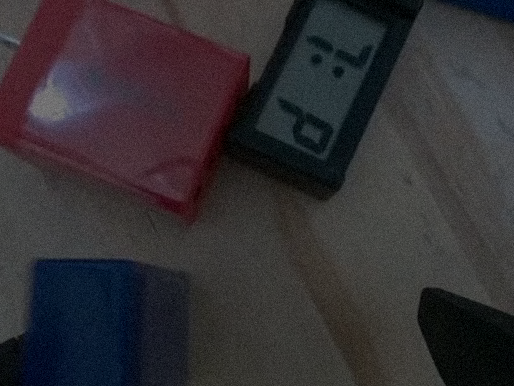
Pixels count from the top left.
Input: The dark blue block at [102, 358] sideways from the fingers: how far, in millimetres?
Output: left 29
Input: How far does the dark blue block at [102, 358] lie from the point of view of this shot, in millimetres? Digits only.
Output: 58
